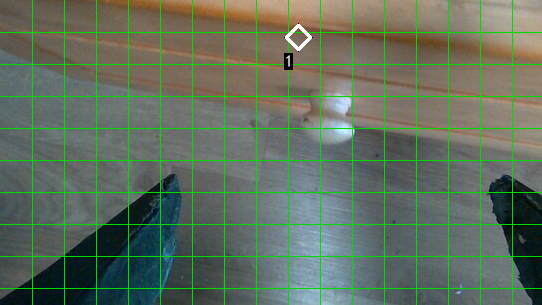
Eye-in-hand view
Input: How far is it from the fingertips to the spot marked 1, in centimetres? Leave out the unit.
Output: 4.3
